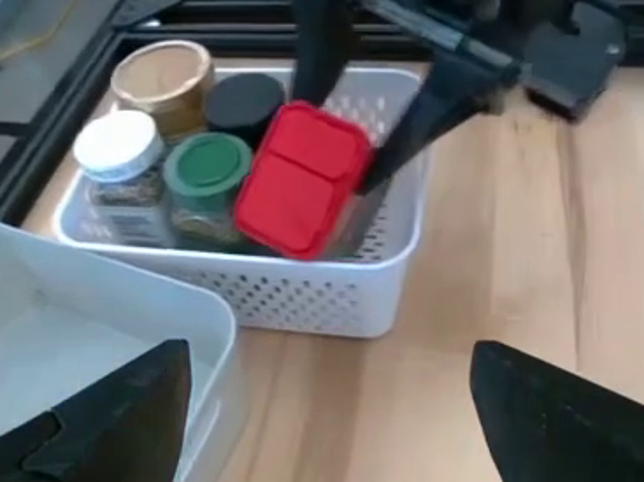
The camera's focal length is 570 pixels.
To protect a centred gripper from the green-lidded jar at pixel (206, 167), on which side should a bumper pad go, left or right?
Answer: left
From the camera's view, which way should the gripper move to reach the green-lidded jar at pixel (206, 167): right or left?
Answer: left
